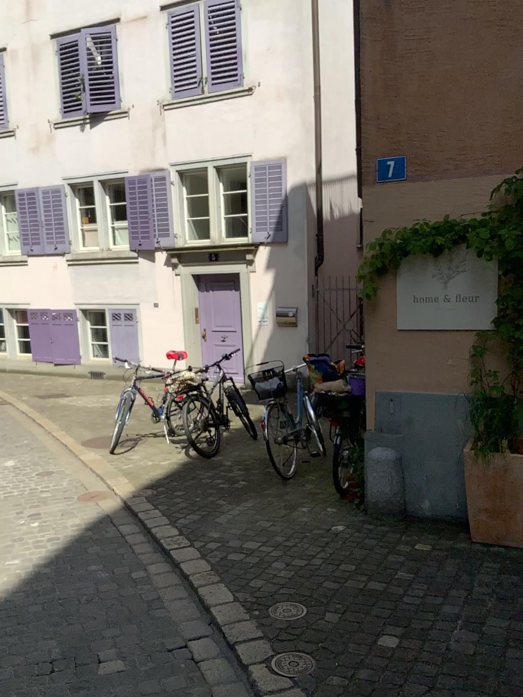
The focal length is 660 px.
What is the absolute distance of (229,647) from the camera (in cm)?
295

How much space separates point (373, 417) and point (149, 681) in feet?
8.60

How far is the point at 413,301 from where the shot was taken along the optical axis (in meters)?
4.56

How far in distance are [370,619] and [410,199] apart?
2.72 m

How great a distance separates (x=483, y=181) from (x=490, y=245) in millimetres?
481

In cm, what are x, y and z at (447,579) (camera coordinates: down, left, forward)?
(127, -102, 358)

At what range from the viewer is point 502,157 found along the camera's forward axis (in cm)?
421

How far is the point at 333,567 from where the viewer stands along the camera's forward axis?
3.77 meters

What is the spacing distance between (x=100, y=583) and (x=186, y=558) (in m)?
0.54

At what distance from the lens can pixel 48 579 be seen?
3804 mm

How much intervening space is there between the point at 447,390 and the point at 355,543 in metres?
1.24

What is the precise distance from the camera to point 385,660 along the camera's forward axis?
275 cm

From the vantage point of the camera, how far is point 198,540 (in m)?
4.32

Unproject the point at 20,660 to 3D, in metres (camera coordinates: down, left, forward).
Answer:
(1.41, 1.09, 2.93)

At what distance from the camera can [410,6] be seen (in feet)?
14.2

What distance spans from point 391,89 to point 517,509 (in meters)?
2.86

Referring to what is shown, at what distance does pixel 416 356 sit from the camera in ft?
15.2

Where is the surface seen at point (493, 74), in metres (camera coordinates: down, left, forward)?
(-1.73, -1.46, 4.18)
